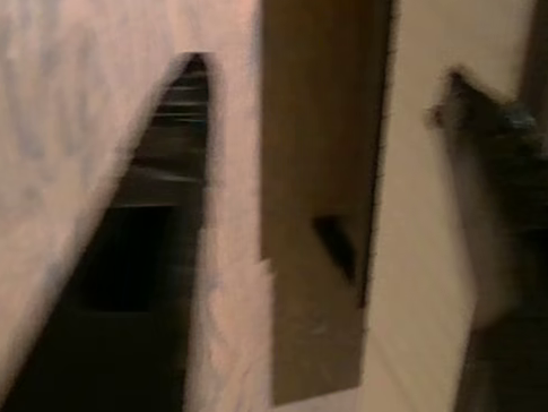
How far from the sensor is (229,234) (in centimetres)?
61.1

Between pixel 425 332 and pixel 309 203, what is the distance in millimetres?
203

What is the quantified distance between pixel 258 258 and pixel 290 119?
0.134m

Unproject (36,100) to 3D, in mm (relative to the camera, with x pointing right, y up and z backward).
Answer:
(-163, 73, -494)

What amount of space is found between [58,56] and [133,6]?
61 mm

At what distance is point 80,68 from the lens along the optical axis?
49.1 centimetres

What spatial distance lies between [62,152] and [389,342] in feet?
0.866

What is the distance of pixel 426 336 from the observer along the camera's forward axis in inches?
17.42

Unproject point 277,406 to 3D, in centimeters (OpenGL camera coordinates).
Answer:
(0.3, -19.9, -75.4)

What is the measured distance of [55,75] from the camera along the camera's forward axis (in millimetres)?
488

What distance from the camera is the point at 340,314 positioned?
70.6cm

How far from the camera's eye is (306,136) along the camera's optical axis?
1.907ft

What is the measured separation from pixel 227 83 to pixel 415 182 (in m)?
0.177

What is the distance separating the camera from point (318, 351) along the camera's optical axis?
0.727 metres

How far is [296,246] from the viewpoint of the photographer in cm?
64.3

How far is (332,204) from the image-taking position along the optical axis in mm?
629

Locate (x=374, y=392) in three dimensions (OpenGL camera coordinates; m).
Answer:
(0.072, -0.132, -0.541)

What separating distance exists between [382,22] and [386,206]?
0.115 metres
